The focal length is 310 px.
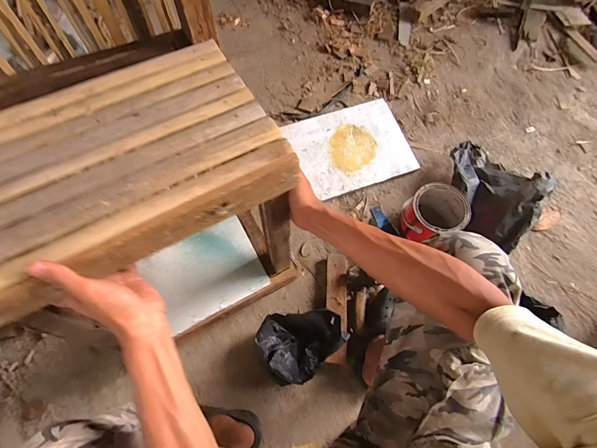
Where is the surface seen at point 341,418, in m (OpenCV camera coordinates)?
(0.106, 0.483, 0.776)

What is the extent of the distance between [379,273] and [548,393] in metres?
0.22

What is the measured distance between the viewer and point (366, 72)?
118.1cm

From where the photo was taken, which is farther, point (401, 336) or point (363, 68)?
point (363, 68)

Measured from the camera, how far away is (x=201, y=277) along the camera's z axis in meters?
0.77

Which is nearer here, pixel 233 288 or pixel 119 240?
pixel 119 240

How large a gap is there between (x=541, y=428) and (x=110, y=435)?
46.2 cm

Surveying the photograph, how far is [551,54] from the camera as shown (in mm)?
1299

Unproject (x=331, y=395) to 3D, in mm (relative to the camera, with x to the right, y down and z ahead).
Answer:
(85, 438, 800)

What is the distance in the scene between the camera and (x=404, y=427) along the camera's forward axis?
44.3 centimetres

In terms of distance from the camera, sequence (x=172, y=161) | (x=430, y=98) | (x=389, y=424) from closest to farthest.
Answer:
(x=172, y=161) < (x=389, y=424) < (x=430, y=98)

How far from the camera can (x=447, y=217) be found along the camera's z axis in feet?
3.13

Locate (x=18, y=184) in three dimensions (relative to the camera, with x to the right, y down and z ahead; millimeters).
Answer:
(-339, -48, 379)

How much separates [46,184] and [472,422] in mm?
614

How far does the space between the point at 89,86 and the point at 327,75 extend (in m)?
0.91

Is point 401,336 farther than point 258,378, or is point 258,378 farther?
point 258,378

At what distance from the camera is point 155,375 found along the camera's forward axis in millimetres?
344

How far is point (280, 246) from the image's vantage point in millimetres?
639

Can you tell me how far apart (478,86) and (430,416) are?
123.4 cm

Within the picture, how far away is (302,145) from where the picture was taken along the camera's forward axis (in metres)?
1.05

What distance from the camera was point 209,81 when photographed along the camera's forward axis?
17.78 inches

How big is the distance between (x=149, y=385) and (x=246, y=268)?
0.46m

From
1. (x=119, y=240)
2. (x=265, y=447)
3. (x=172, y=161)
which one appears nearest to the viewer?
(x=119, y=240)
